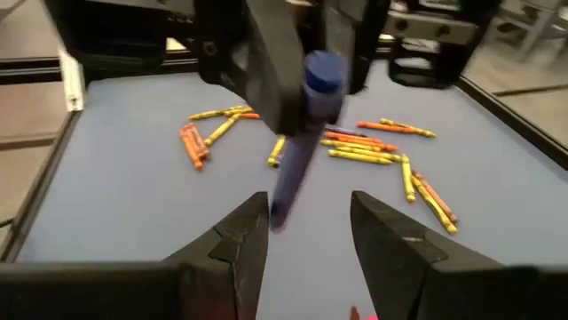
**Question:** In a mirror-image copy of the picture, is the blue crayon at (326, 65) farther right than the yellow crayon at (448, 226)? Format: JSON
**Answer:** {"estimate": "yes"}

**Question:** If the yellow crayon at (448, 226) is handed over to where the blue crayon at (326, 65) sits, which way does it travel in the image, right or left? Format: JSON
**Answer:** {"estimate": "left"}

